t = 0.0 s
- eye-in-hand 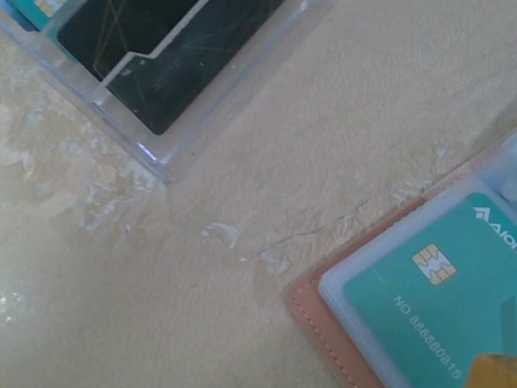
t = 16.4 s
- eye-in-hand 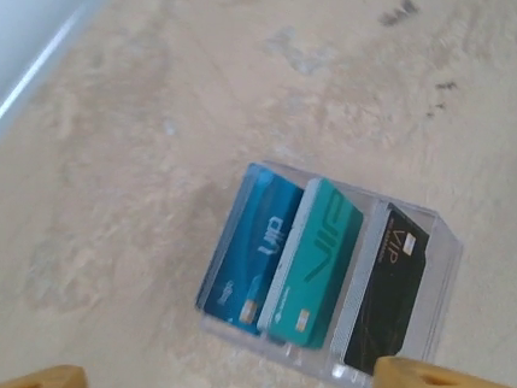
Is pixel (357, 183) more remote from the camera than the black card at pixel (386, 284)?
yep
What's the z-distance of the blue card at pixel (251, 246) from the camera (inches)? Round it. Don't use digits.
ten inches
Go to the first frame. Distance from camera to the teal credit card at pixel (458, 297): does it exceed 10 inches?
nope
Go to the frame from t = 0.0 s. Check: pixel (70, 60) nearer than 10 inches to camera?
yep
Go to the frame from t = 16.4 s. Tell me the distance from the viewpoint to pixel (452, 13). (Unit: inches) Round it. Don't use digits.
fourteen inches
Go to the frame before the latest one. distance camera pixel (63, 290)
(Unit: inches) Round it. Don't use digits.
seven inches
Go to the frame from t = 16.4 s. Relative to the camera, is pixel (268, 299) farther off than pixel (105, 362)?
nope
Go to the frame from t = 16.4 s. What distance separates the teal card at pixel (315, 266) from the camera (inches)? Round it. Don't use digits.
ten inches
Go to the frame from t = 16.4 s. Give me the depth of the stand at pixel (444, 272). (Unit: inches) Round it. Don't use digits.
eleven inches
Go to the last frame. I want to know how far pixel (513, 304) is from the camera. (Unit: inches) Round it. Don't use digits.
eleven inches
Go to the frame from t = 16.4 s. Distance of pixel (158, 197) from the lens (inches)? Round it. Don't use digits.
fourteen inches
